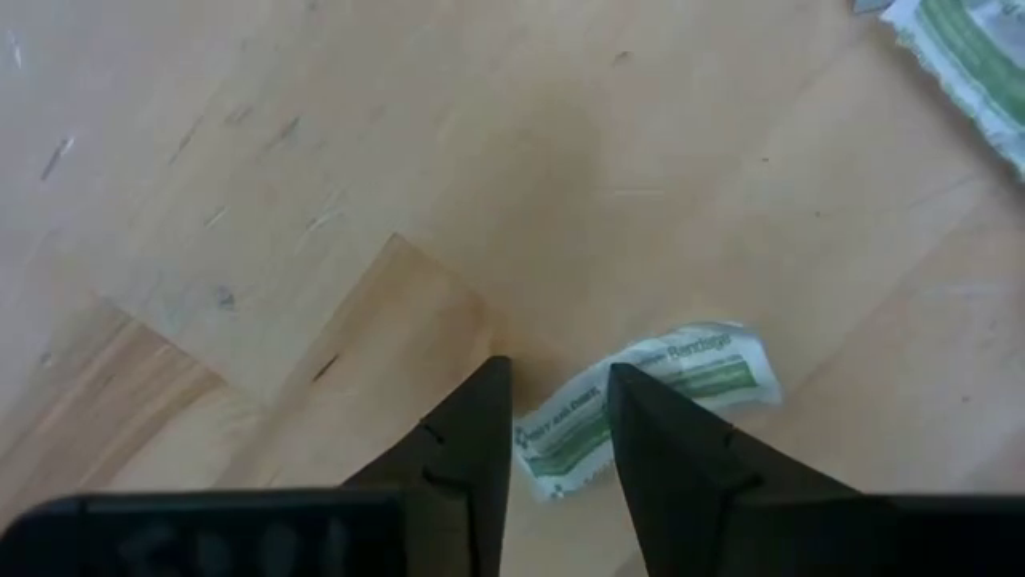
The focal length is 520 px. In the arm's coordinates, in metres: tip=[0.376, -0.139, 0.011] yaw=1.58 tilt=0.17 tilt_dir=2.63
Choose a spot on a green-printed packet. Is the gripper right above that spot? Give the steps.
Green-printed packet: pixel (689, 372)
Spot straight below the gripper: (562, 375)
Gap right in the image ≈ 0.027 m
Gap up in the image ≈ 0.002 m
Image right, in the arm's axes = (cos(yaw), sin(yaw)) = (cos(1.58), sin(1.58)) = (-0.009, 1.000)
Image up, in the arm's axes = (-sin(yaw), cos(yaw)) = (-1.000, -0.009)
Move = gap right · image right + gap up · image up = 0.027 · (-0.009, 1.000) + 0.002 · (-1.000, -0.009) = (-0.002, 0.027) m
New position = tip + move = (0.376, -0.139) + (-0.002, 0.027) = (0.374, -0.112) m
Length of the move = √((-0.002)² + 0.027²) = 0.027 m
Lined up (within 0.02 m)? 0.027 ≥ 0.02, so no
